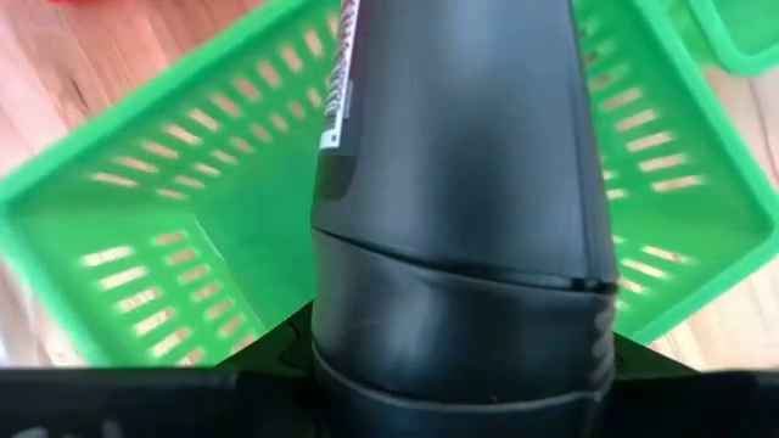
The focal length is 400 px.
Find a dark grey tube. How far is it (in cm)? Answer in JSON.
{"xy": [457, 134], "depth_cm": 5.3}
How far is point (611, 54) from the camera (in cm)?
11.1
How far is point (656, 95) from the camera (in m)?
0.106
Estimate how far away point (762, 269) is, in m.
0.152
